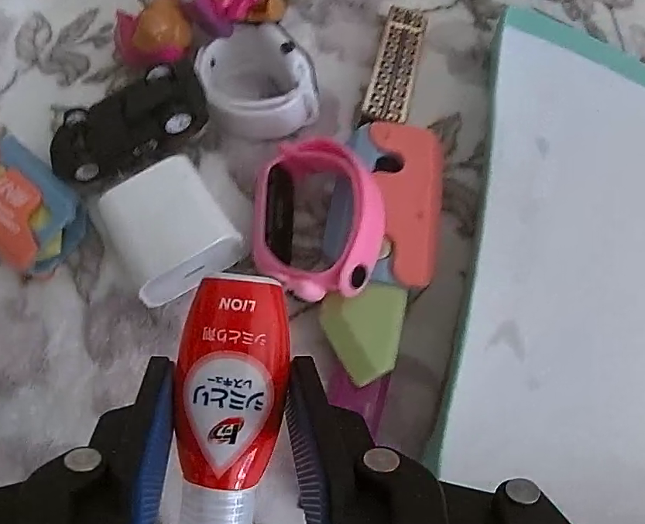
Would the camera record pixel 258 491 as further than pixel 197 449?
Yes

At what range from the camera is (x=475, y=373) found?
0.175m

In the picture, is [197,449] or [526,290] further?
[526,290]

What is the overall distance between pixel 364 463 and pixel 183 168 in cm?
13.2

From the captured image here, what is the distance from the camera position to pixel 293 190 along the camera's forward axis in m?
0.191

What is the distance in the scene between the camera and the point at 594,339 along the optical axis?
0.182m

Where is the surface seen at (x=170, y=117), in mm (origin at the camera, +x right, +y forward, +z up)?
(-58, 173, 57)

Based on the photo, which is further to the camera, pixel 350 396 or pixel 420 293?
pixel 420 293

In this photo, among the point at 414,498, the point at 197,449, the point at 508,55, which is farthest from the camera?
the point at 508,55

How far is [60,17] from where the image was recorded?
0.763 feet

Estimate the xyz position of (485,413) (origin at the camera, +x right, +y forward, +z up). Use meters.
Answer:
(0.065, 0.170, -0.057)

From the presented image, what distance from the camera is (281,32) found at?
19.1 centimetres

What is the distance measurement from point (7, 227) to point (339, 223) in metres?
0.133

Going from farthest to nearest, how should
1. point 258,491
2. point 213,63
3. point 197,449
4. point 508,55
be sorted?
1. point 508,55
2. point 213,63
3. point 258,491
4. point 197,449

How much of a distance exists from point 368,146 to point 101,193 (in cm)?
11.7

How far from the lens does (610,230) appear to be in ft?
0.658

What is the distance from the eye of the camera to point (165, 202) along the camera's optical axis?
16.5 cm

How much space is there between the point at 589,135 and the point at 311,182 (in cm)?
15.4

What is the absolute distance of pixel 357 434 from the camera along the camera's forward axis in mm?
90

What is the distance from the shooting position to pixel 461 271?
7.52 inches

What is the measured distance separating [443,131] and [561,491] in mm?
166

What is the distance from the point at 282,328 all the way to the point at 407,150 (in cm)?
10.4

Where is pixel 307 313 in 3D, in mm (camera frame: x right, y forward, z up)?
(-6, 180, -19)
